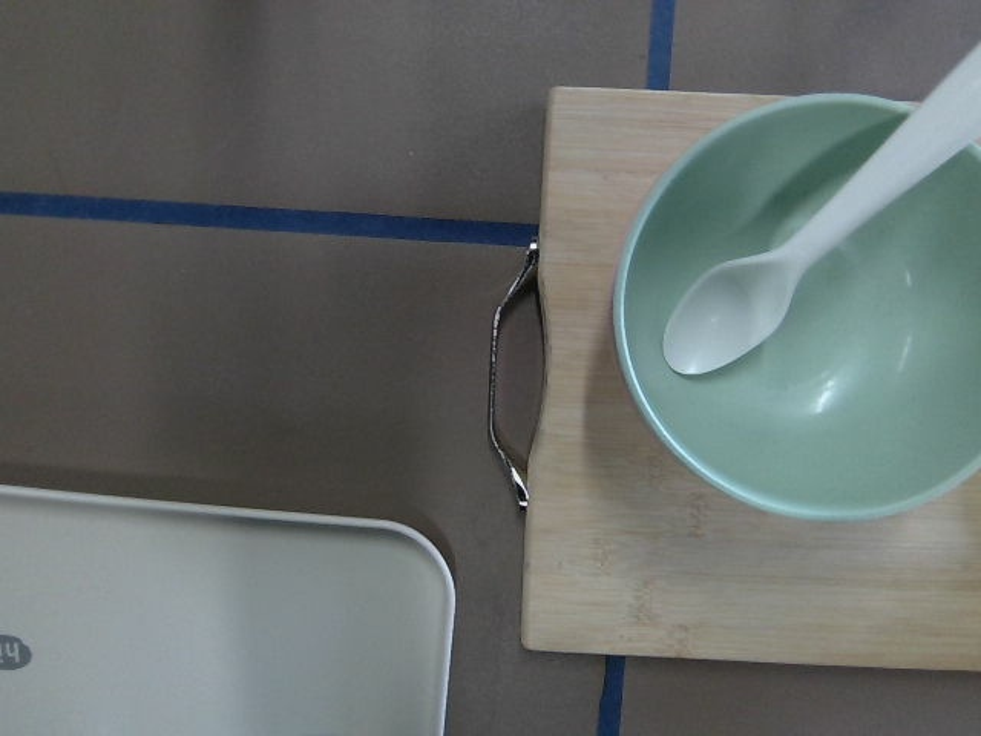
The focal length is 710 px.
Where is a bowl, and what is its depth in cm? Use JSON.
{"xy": [849, 417], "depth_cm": 26.6}
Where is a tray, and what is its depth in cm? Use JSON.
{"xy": [155, 617], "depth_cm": 32.3}
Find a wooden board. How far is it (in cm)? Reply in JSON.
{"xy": [646, 563], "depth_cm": 30.3}
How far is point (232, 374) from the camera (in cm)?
31.8
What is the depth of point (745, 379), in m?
0.28
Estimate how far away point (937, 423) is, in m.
0.24
